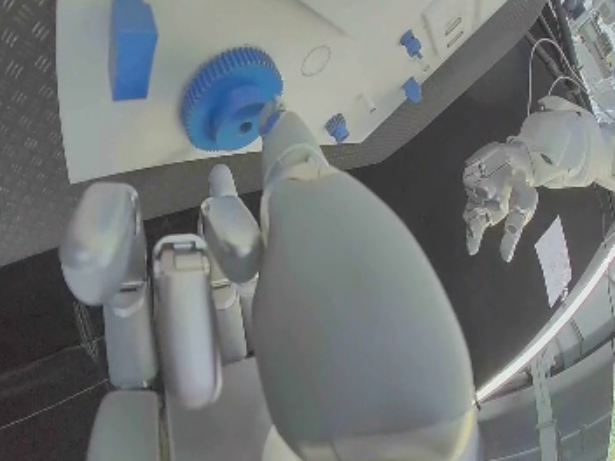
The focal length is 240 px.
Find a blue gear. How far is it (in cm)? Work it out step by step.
Location: (233, 98)
Opposite edges: (201, 149), (255, 49)
Size in the image = √((255 - 201)² + (149 - 49)²) = 114 px
True size ≈ 5.6 cm
Depth = focal length × true size / size in the image = 240 × 5.6 / 114 = 11.8 cm
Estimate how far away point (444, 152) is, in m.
0.867
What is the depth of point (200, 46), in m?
0.094
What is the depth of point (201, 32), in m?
0.088
